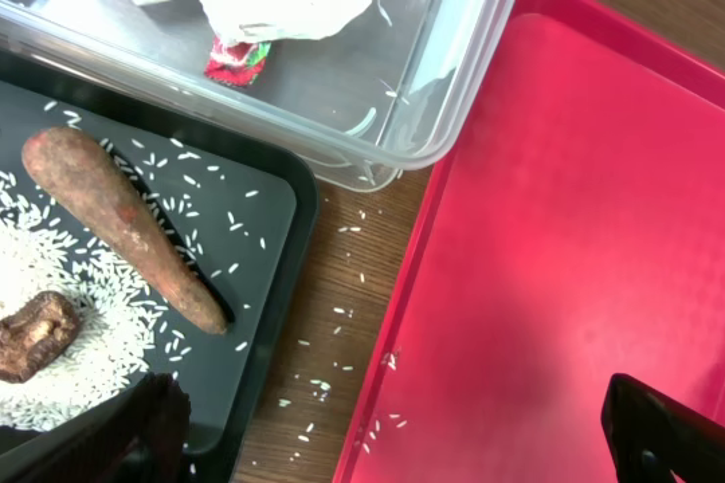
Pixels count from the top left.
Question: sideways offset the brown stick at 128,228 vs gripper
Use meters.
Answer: 0.128 meters to the left

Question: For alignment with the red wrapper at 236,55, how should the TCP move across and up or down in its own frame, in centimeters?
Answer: 8.2 centimeters to the left; 6.1 centimeters up

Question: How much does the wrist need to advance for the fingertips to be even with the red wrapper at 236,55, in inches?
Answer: 6.8 inches

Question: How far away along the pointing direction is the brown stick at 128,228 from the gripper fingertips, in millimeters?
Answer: 118 millimeters

